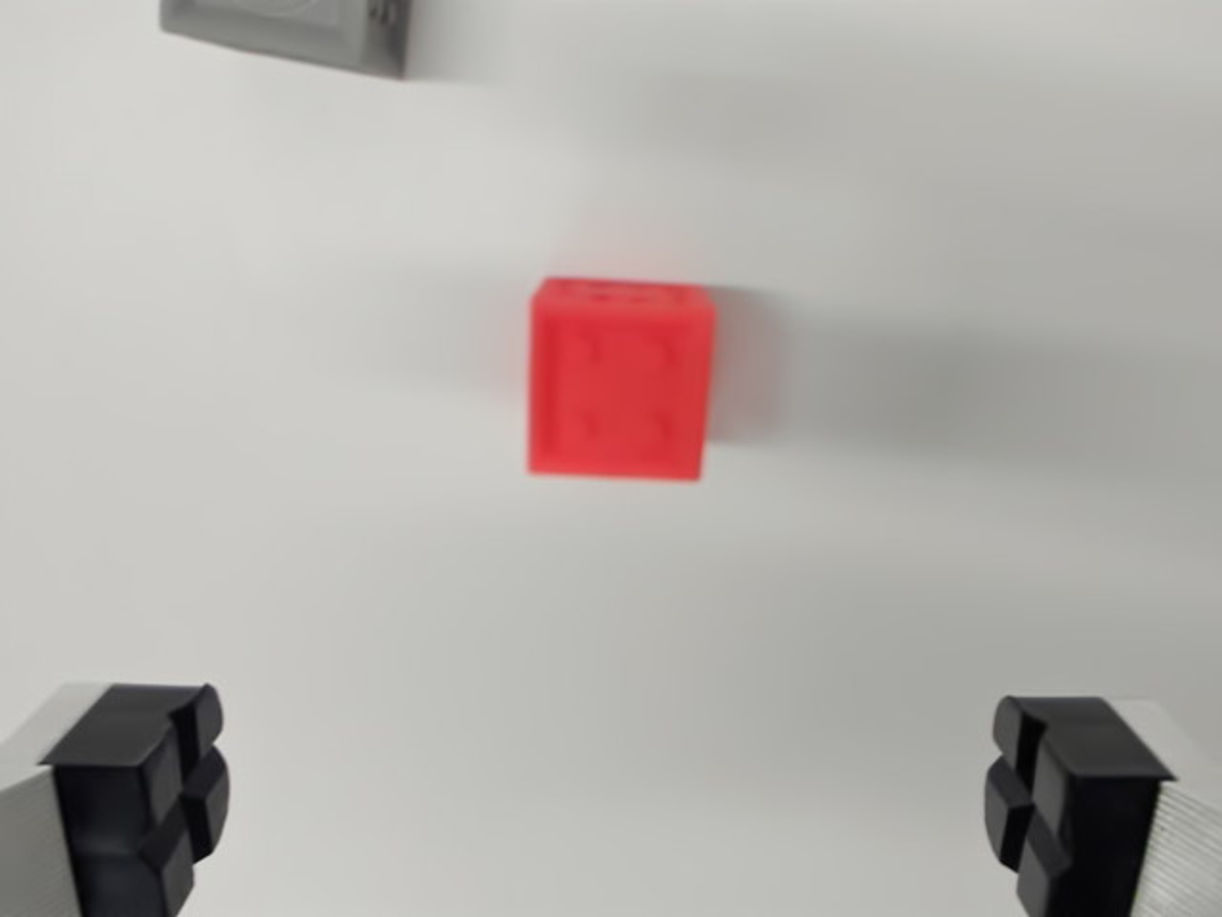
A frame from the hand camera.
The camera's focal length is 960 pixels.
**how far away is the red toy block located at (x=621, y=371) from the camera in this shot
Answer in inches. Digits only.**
11.2

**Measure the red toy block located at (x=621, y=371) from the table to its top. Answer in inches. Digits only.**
2.0

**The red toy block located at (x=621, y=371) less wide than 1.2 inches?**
no

